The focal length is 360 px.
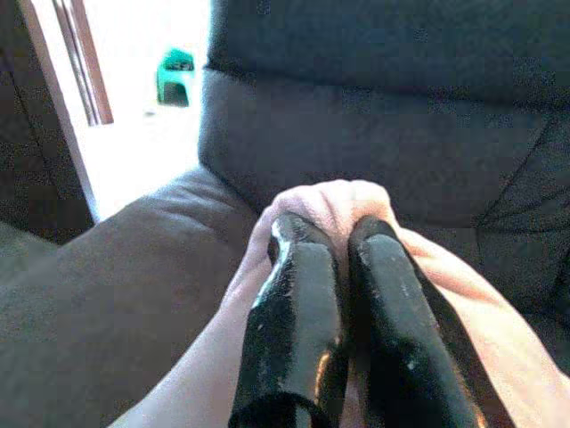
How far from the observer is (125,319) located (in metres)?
0.394

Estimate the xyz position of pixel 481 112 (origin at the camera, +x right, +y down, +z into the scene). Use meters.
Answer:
(0.293, -0.150, 0.536)

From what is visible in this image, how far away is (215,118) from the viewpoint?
25.13 inches

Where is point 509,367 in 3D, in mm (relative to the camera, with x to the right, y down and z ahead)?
(58, 40, 93)

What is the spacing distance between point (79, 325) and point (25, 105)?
0.823 meters

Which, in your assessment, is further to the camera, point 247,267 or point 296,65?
point 296,65

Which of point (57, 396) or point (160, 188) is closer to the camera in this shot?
point (57, 396)

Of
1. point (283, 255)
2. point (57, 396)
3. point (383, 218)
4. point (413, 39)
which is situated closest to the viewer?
point (283, 255)

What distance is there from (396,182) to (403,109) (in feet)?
0.370

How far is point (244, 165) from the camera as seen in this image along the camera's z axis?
0.623 meters

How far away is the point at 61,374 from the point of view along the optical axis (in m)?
0.334

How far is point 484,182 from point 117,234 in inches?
21.64

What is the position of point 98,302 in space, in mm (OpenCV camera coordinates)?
(-210, 100, 398)

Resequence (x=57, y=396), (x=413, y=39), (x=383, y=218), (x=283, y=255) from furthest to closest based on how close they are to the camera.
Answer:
1. (x=413, y=39)
2. (x=57, y=396)
3. (x=383, y=218)
4. (x=283, y=255)

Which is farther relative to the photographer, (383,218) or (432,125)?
(432,125)

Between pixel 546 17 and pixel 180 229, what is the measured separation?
57.6cm

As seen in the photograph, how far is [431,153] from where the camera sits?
55.0 cm

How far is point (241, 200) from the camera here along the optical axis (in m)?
0.639

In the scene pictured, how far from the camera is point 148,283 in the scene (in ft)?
1.442

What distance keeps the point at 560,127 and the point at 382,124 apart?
254 millimetres

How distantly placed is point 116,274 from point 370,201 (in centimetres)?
41.8

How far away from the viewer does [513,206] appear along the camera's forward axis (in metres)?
0.550

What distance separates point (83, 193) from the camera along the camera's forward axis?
39.54 inches
